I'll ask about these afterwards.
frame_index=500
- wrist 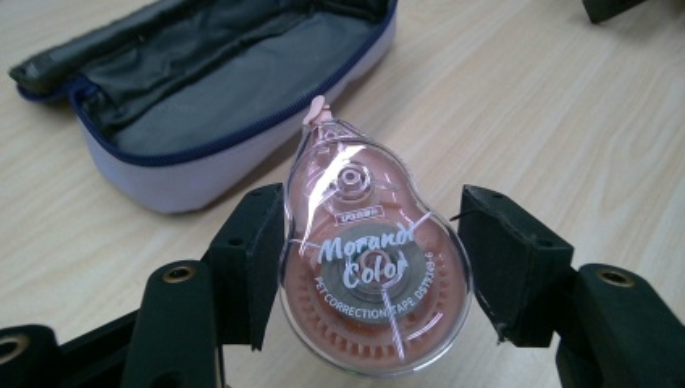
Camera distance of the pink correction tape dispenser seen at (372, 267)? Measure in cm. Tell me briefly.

Somewhere near 7.9 centimeters.

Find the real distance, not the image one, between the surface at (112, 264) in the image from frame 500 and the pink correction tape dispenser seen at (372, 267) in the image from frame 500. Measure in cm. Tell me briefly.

About 15.4 centimeters, straight-line.

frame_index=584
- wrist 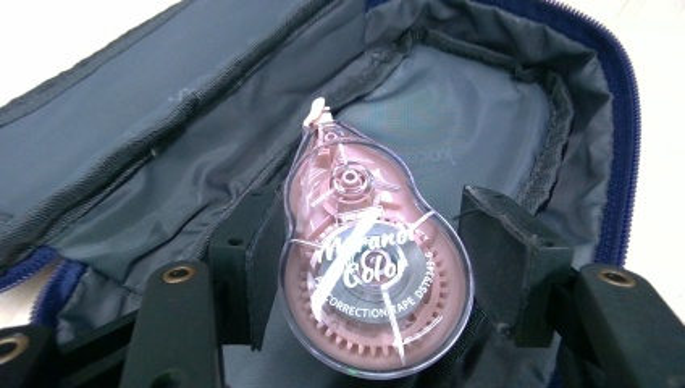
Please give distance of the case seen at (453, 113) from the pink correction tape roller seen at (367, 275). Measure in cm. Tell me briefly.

About 11.2 centimeters apart.

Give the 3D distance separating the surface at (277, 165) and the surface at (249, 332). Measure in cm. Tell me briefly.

That's roughly 8.7 centimeters.

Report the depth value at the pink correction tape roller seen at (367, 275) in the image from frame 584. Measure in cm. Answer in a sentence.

The camera is 8.0 centimeters from the pink correction tape roller seen at (367, 275) in the image from frame 584.

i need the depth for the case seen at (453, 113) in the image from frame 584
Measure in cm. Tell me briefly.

Roughly 16.5 centimeters.

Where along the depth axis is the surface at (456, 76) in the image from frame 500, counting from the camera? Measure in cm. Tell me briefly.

That's 25.2 centimeters.

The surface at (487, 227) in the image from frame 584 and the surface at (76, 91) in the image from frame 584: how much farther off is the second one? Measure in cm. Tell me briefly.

by 6.8 centimeters

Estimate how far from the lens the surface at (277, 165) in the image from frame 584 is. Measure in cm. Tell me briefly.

Roughly 14.9 centimeters from the viewpoint.

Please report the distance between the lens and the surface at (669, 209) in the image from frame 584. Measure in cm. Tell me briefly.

Depth: 15.3 centimeters.

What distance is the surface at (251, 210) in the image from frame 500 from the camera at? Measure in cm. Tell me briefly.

Around 8.4 centimeters.

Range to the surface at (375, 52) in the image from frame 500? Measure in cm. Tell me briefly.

Around 21.8 centimeters.

